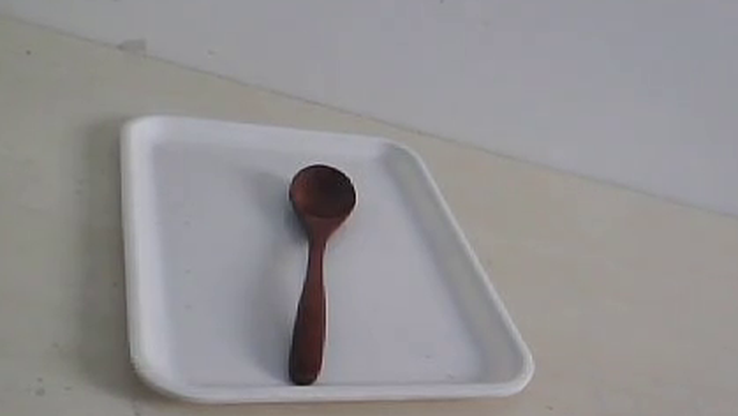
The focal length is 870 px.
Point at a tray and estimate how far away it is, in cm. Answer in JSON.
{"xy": [215, 245], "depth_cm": 47.7}
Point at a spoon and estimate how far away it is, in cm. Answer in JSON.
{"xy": [321, 193], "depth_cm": 52.6}
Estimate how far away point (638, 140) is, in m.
0.659
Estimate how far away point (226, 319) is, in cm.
42.9
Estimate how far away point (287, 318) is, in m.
0.443
